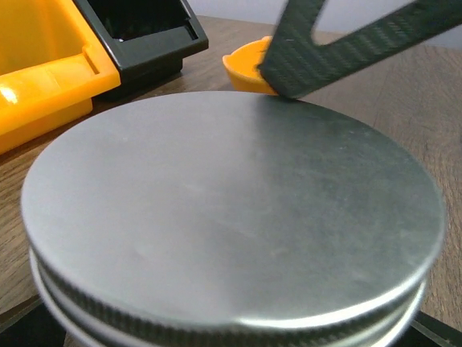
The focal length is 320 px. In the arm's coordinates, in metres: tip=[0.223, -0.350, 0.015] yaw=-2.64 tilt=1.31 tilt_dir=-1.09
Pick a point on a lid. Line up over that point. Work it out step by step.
Lid: pixel (194, 215)
Spot straight below the gripper: (210, 310)
Offset right in the image: about -0.006 m
Offset up in the image: about -0.009 m, after correcting for the viewing angle (in raw pixels, the point is above the landing spot)
Image right, in the arm's axes = (cos(yaw), sin(yaw)) = (cos(-2.64), sin(-2.64)) = (-0.877, -0.481)
Image up, in the arm's axes = (-sin(yaw), cos(yaw)) = (0.481, -0.877)
Move = offset right * image right + offset up * image up = -0.006 * (-0.877, -0.481) + (-0.009) * (0.481, -0.877) = (0.001, 0.011) m
Goal = tip + move = (0.223, -0.350) + (0.001, 0.011) = (0.224, -0.339) m
Length of the move = sqrt(0.001^2 + 0.011^2) = 0.011 m
Lined up to begin with (within 0.02 m)? 0.011 < 0.02, so yes
